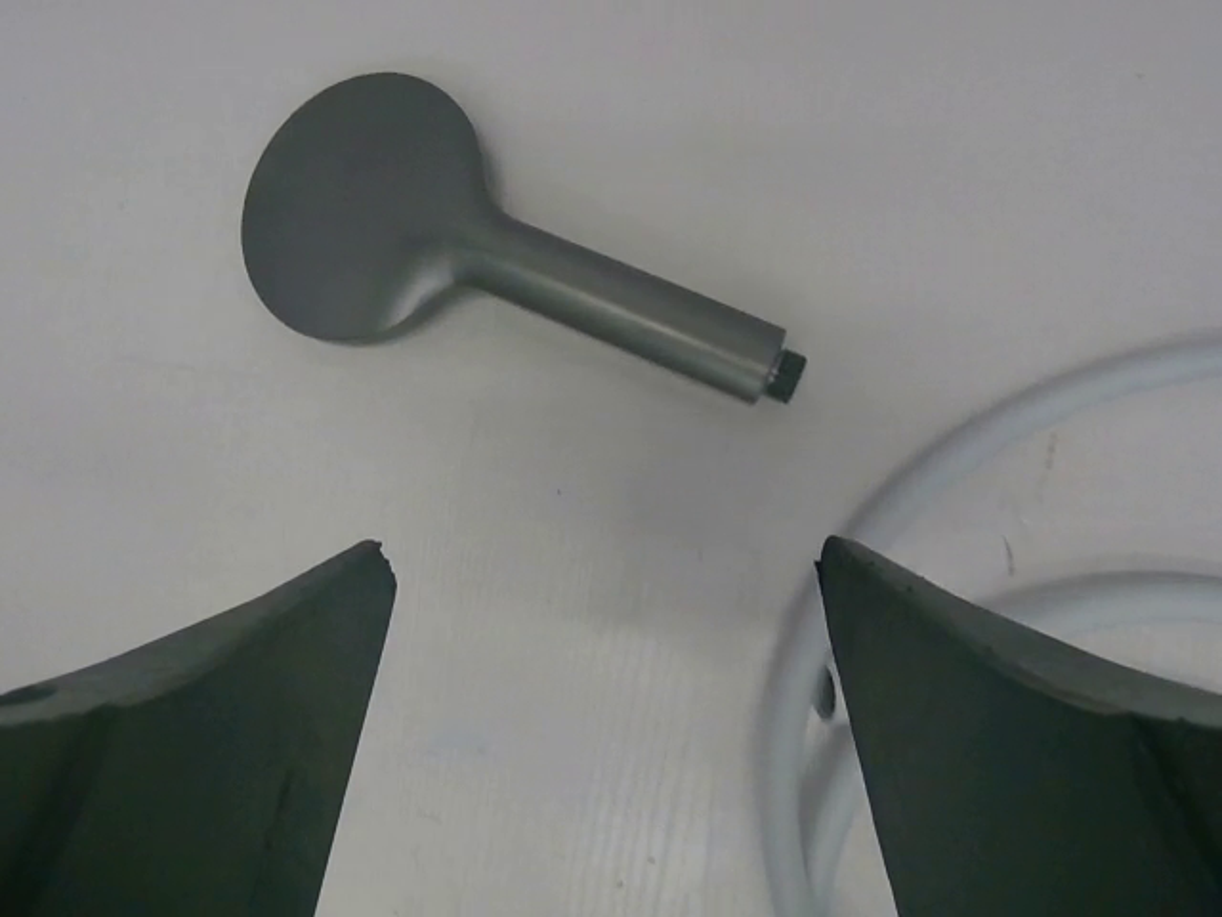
Give me the range from the camera to the handle seen at (625,306). Use m. Answer in JSON.

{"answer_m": 0.289}

Give an estimate of the overall length of the handle seen at (625,306). Use m. Answer in JSON.

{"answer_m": 0.141}

I'm curious how wide the handle seen at (625,306) is. Use m. Answer in JSON.

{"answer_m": 0.031}

What's the range from the camera to the pale white flexible hose seen at (1169,363), in m? Answer in JSON.

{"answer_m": 0.289}

